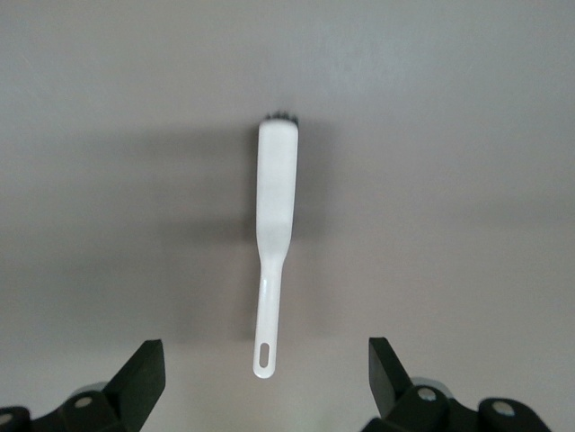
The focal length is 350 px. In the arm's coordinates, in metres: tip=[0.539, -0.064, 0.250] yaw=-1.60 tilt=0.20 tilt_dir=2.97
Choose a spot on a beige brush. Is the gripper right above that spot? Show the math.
Beige brush: at (274, 198)
Where the gripper would land: (283, 210)
Offset right in the picture ≈ -0.009 m
Offset up in the picture ≈ 0.014 m
Picture right, in the arm's axes = (cos(yaw), sin(yaw)) = (cos(-1.60), sin(-1.60)) = (-0.029, -1.000)
Picture up, in the arm's axes = (-sin(yaw), cos(yaw)) = (1.000, -0.029)
Move = offset right × picture right + offset up × picture up = -0.009 × (-0.029, -1.000) + 0.014 × (1.000, -0.029) = (0.014, 0.009) m
New position = tip + move = (0.539, -0.064) + (0.014, 0.009) = (0.553, -0.055) m
Distance to move = √(0.014² + 0.009²) = 0.017 m
Lined up (within 0.02 m)? 0.017 < 0.02, so yes
